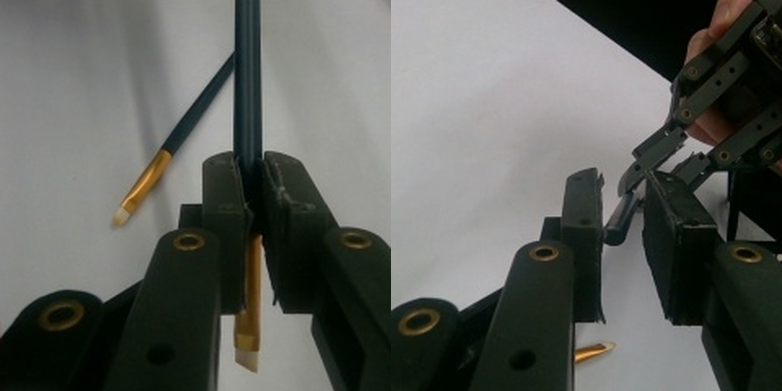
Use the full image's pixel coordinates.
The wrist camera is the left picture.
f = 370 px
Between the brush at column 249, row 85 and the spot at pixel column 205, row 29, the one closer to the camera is the brush at column 249, row 85.
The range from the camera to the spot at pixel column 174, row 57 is 21.7 centimetres.
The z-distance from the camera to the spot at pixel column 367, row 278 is 6.4 centimetres.
